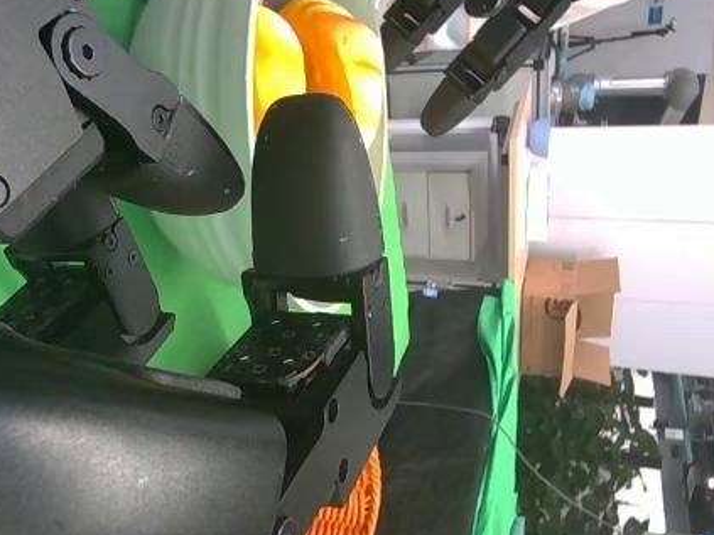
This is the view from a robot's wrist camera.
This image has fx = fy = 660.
Which is further into the scene, the spot at x=669, y=318 or the spot at x=419, y=466?
Answer:
spot at x=669, y=318
Which is farther from the spot the photo was taken from, the spot at x=454, y=97 or the spot at x=665, y=85?
Answer:
spot at x=665, y=85
Please compare the spot at x=478, y=257 and the spot at x=431, y=301 and say which is nearer to the camera.
Answer:
spot at x=431, y=301
Distance of the spot at x=665, y=85 relative to the spot at x=431, y=301? (in metres)
Answer:
1.92
distance from camera to the spot at x=414, y=130? (in metres)
Answer:
2.22
